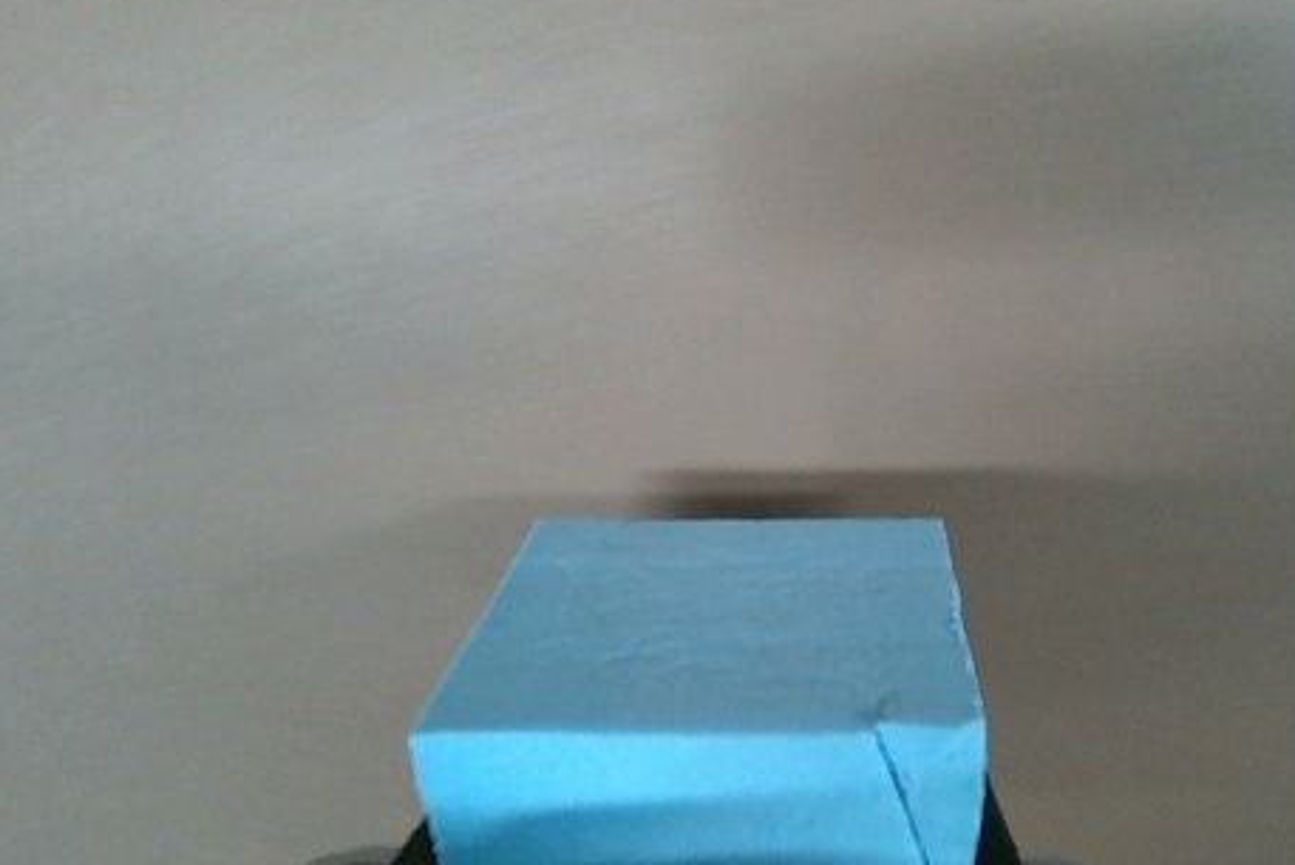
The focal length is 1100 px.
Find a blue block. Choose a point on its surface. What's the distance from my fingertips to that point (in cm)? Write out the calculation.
Where the fingertips would meet: at (727, 839), depth: about 16.4 cm
Blue block: at (695, 750), depth: about 11.5 cm
Ahead = object depth - fingertip depth = 11.5 - 16.4 = -4.9 cm
Right of the fingertips: about 0.0 cm
Down from the fingertips: about -2.8 cm
Total distance = sqrt(ahead^2 + right^2 + down^2) = sqrt((-4.9)^2 + 0.0^2 + (-2.8)^2) = 5.6 cm
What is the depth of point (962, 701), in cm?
12.0
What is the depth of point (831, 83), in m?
0.173
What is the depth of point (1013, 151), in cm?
17.4
